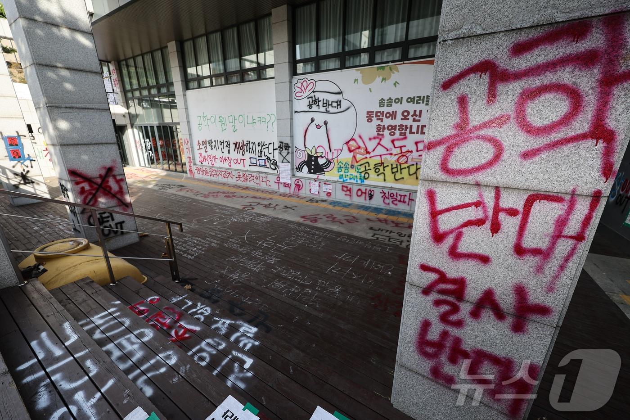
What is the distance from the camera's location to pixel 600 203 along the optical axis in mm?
1492

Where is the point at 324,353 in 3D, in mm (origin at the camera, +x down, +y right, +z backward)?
(1862, 120, -3447)

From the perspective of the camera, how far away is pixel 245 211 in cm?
918

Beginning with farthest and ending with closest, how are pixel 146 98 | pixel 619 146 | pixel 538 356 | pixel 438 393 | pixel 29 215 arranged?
1. pixel 146 98
2. pixel 29 215
3. pixel 438 393
4. pixel 538 356
5. pixel 619 146

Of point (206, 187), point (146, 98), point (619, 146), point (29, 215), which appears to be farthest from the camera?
point (146, 98)

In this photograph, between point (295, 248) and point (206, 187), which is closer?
point (295, 248)

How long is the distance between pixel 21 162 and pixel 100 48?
9.69 meters

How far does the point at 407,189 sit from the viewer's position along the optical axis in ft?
29.3

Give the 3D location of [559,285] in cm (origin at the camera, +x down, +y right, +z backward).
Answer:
(49, 159, -172)

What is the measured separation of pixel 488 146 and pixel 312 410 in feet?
8.94

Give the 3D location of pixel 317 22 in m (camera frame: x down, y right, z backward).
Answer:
(-6.60, 0.07, -9.34)

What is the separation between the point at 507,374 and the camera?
6.74ft

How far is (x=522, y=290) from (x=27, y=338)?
4.44 m

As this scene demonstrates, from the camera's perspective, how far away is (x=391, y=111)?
8.61 m

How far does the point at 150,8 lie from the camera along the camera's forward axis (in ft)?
31.6

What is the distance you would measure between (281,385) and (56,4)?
296 inches

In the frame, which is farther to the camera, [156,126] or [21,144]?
[156,126]

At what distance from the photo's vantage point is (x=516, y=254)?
70.9 inches

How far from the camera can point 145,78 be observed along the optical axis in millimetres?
16547

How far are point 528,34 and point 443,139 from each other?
679 millimetres

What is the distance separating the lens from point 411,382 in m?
2.52

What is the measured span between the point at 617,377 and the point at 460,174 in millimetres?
3798

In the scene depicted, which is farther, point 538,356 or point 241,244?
point 241,244
